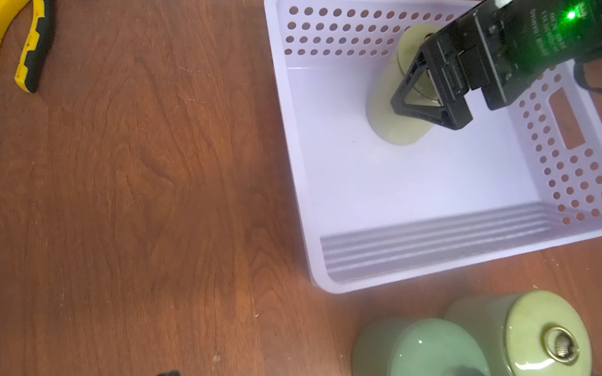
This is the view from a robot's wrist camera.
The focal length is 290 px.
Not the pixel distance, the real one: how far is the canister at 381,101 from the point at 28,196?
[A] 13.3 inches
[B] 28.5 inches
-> A
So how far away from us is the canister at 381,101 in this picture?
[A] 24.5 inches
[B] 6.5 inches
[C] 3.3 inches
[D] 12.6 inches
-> D
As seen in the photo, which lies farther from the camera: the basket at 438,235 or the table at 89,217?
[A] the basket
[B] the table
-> A
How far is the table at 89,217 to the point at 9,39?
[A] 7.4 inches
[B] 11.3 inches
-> A
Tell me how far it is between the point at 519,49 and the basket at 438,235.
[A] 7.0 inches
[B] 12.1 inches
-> A
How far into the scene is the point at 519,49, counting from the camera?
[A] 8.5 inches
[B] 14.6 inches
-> A
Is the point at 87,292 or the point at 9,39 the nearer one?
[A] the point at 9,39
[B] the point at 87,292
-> B
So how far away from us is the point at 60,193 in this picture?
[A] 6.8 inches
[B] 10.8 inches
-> B
